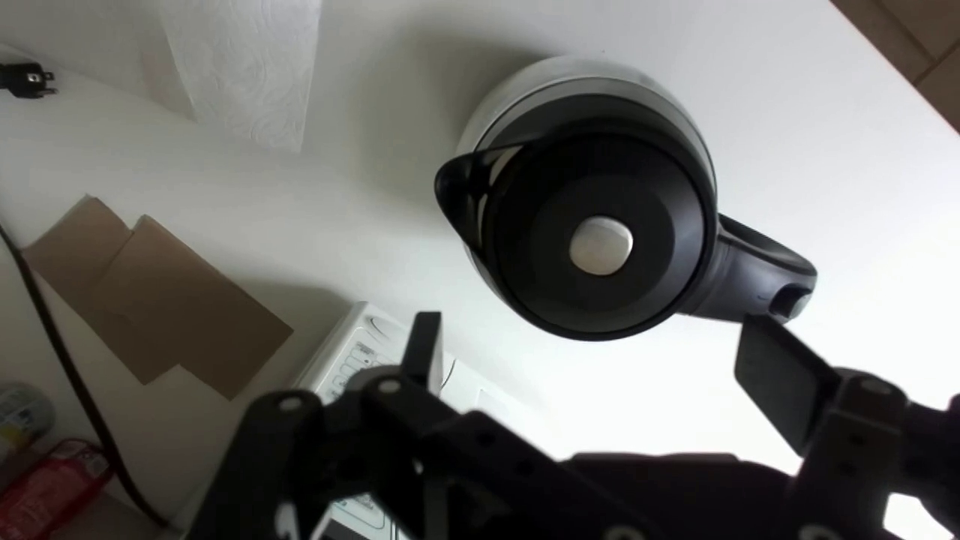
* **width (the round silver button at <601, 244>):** 2.6 cm
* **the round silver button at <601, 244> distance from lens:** 24.1 cm
